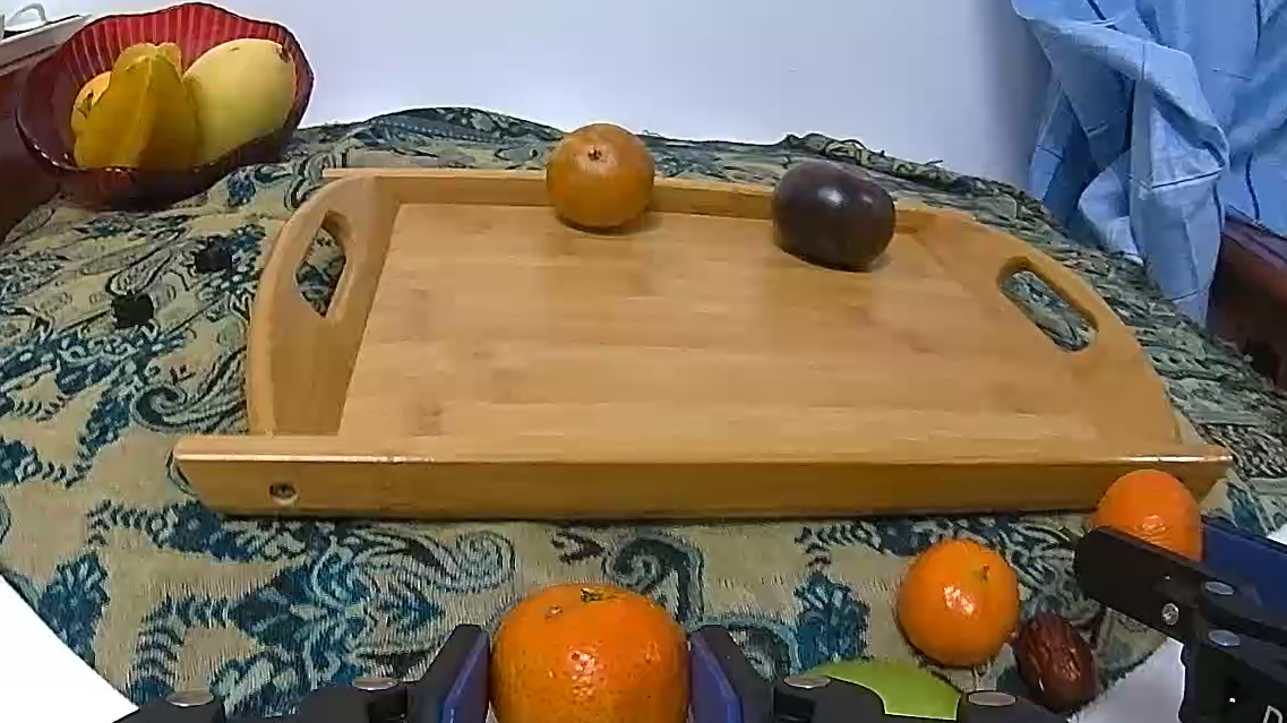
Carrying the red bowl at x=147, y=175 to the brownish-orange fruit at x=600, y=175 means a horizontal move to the right in the frame.
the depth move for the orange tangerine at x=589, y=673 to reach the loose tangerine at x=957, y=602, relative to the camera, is farther
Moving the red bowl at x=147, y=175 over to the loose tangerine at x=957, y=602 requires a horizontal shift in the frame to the right.
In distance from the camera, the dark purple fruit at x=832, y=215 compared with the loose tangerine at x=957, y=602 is farther.
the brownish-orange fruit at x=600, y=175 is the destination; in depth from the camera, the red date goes farther
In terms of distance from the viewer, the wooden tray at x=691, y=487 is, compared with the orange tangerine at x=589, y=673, farther.
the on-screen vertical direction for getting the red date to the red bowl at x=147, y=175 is up
